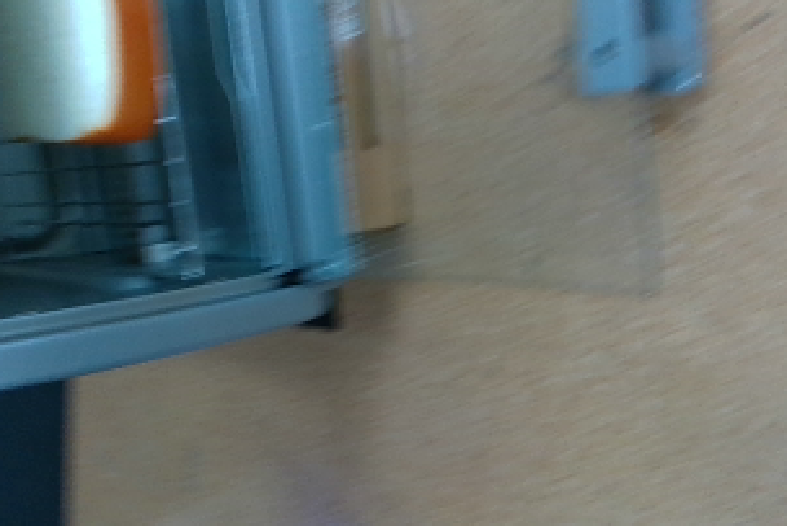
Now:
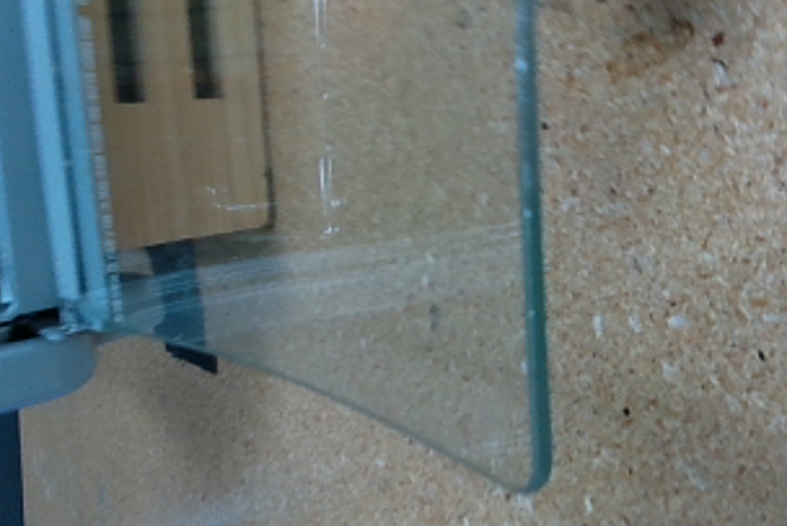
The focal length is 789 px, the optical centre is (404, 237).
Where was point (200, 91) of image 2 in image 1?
[367, 146]
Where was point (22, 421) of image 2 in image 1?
[75, 419]
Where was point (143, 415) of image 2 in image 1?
[253, 378]
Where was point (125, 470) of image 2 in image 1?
[226, 426]
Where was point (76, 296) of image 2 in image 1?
[323, 265]
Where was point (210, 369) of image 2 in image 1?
[333, 328]
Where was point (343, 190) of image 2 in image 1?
[460, 200]
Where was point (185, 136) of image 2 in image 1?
[360, 172]
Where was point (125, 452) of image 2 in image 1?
[228, 412]
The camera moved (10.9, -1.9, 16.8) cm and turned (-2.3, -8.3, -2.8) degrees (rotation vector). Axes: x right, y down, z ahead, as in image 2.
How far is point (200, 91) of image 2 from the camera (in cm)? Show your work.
Same point in image 1: (367, 146)
Lens distortion: small
Corrected for the turn = (367, 146) rotated by (2.3, 8.3, 2.8) degrees = (487, 114)
Parallax in x = 487 − 200 = 287 px
Pixels from centre = 487 − 404 = 83 px
Depth = (focal length × move right − pixels from centre × move ahead) ÷ parallax = (789 × 10.9 − 83 × 16.8) ÷ 287 = (8600.1 − 1394.4) ÷ 287 = 7205.7 ÷ 287 = 25.1 cm
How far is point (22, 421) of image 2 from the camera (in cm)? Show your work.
Same point in image 1: (75, 419)
Lens distortion: small
Corrected for the turn = (75, 419) rotated by (2.3, 8.3, 2.8) degrees = (197, 365)
Parallax in x = 197 − 22 = 175 px
Pixels from centre = 197 − 404 = -207 px
Depth = (focal length × move right − pixels from centre × move ahead) ÷ parallax = (789 × 10.9 − (-207) × 16.8) ÷ 175 = (8600.1 − (-3477.6)) ÷ 175 = 12077.7 ÷ 175 = 69.0 cm
